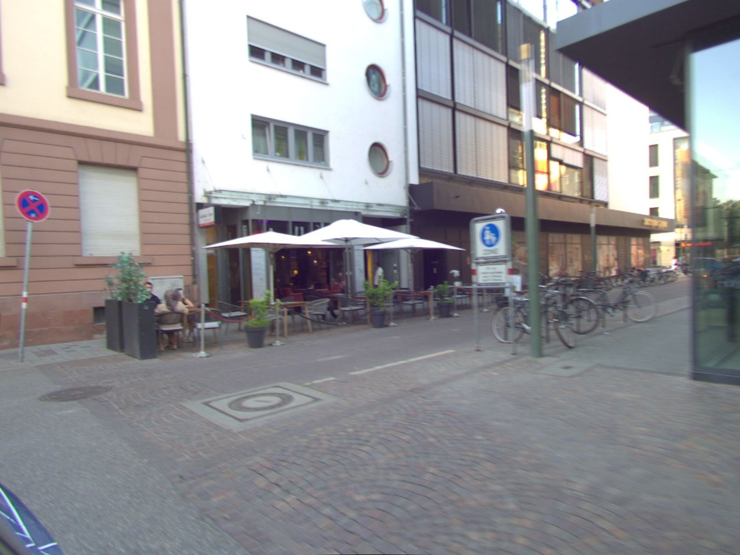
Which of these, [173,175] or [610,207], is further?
[610,207]

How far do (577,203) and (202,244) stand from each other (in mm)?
24777

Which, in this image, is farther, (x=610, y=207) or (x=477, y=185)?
(x=610, y=207)

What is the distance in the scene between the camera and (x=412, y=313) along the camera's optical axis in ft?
51.5

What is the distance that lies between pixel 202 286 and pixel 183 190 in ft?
8.37

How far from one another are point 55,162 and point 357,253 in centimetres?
917

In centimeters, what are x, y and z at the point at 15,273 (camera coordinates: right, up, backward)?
(-758, 8, -997)

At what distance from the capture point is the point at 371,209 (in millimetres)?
17071

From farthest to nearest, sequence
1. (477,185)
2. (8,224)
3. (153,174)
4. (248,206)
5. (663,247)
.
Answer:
(663,247) > (477,185) > (248,206) > (153,174) > (8,224)

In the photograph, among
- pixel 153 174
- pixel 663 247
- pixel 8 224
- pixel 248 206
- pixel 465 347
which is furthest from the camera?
pixel 663 247

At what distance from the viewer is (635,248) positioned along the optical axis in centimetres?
3584

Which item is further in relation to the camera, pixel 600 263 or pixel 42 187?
pixel 600 263

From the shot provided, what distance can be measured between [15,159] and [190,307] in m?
4.76

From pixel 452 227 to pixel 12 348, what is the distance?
608 inches

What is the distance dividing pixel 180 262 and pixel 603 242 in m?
28.7

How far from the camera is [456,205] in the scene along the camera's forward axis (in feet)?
60.5

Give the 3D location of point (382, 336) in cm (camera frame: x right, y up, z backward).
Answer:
(29, -130, -1043)

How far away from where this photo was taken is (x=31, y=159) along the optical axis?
1017 cm

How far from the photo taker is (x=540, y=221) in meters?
6.72

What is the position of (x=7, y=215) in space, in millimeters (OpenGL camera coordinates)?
(-7657, 1279, -9846)

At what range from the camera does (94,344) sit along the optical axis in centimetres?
1066

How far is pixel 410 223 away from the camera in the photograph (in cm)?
1835

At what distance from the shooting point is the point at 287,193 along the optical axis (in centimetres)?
1461
